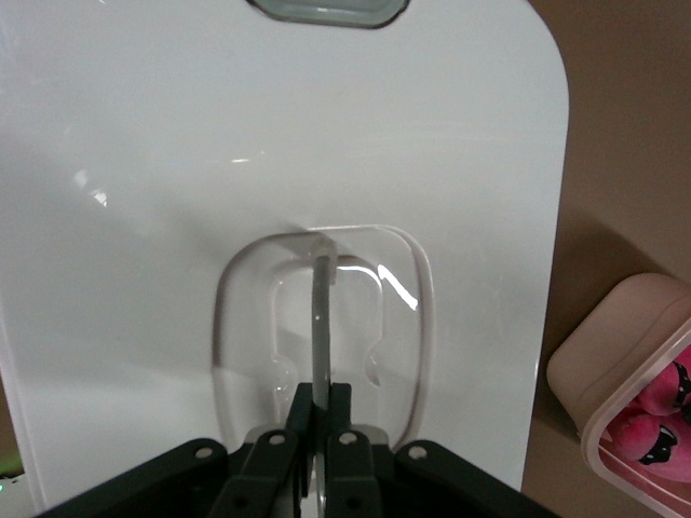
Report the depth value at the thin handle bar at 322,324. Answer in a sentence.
I'd say 14.4 cm.
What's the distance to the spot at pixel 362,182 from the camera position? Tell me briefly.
Close to 16.7 cm.
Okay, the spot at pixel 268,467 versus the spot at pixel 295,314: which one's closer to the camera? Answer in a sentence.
The spot at pixel 268,467 is closer to the camera.
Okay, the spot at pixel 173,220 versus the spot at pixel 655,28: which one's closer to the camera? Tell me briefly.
The spot at pixel 173,220, by the look of it.
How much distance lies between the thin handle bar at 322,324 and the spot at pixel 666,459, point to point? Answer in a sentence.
I get 47.4 cm.
